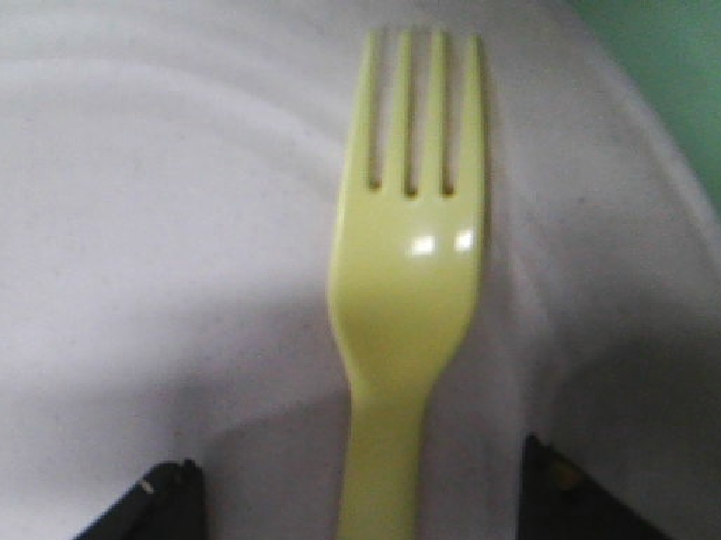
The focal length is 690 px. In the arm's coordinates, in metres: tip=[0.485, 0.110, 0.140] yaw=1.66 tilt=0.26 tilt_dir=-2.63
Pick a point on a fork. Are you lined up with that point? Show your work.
Fork: at (406, 270)
Where the gripper would land: (364, 495)
Gap right in the image: about 0.008 m
Gap up in the image: about 0.040 m
Image right, in the arm's axes = (cos(yaw), sin(yaw)) = (cos(1.66), sin(1.66)) = (-0.089, 0.996)
Image up, in the arm's axes = (-sin(yaw), cos(yaw)) = (-0.996, -0.089)
Move = gap right * image right + gap up * image up = 0.008 * (-0.089, 0.996) + 0.040 * (-0.996, -0.089) = (-0.041, 0.004) m
Goal = tip + move = (0.485, 0.110) + (-0.041, 0.004) = (0.444, 0.114) m
Length of the move = sqrt((-0.041)^2 + 0.004^2) = 0.041 m
Lined up (within 0.02 m)? 0.041 >= 0.02, so no
